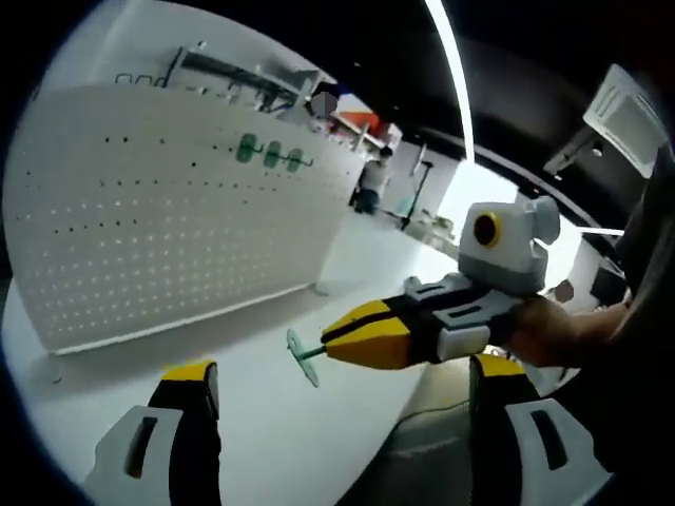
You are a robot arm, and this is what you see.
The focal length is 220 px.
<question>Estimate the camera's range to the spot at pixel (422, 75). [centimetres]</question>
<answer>224.2 cm</answer>
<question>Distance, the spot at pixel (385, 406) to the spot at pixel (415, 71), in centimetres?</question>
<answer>358.0 cm</answer>
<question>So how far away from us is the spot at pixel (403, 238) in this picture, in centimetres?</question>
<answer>173.3 cm</answer>
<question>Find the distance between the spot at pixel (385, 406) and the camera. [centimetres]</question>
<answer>33.6 cm</answer>
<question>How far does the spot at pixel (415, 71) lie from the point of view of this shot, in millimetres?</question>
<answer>2211 mm</answer>
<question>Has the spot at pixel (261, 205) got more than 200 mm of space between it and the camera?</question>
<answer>Yep</answer>
